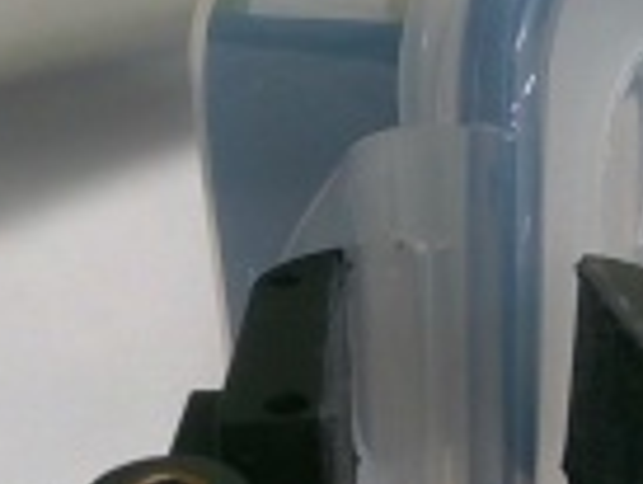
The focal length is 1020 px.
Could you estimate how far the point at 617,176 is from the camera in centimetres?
13.2

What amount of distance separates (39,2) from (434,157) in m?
0.24

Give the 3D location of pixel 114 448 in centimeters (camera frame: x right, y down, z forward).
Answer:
(-5.1, 5.2, 25.4)

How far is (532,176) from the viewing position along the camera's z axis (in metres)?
0.10

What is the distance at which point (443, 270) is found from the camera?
0.11 meters

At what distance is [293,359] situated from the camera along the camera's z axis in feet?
0.29

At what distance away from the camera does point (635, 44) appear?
0.419ft

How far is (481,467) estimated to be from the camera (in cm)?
11.1

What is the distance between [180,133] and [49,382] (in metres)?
0.11

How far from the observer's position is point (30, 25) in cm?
31.6

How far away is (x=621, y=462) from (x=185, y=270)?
0.22 m

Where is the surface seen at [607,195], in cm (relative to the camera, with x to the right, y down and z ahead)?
(3.7, -0.6, 13.0)

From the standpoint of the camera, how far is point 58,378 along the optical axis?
0.26m

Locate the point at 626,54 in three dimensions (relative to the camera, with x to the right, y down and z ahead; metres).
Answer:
(0.038, -0.023, 0.126)

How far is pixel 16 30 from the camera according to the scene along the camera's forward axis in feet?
1.02

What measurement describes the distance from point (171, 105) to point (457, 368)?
0.810ft
